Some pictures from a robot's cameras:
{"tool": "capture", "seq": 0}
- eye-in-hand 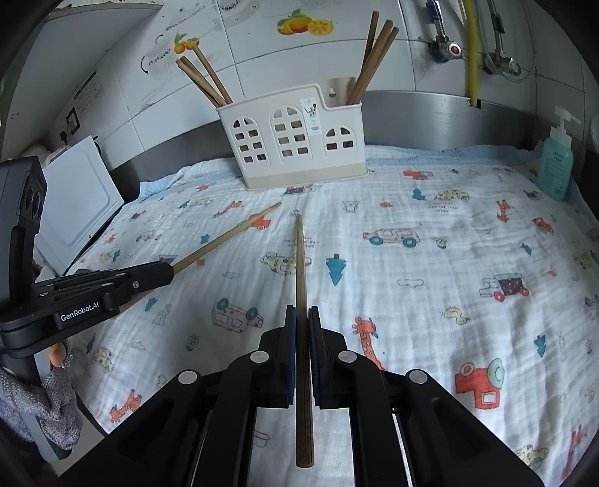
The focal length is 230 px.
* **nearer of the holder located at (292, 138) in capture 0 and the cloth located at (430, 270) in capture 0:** cloth
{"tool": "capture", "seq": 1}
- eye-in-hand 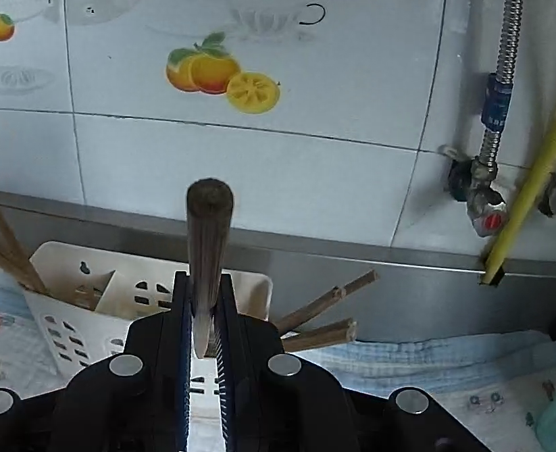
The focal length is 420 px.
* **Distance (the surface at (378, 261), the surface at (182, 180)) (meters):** 0.210
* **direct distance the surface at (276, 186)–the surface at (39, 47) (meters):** 0.267
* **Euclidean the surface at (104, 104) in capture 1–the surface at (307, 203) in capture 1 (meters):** 0.215
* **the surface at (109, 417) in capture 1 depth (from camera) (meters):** 0.064
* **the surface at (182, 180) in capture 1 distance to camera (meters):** 0.395
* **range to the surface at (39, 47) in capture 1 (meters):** 0.320
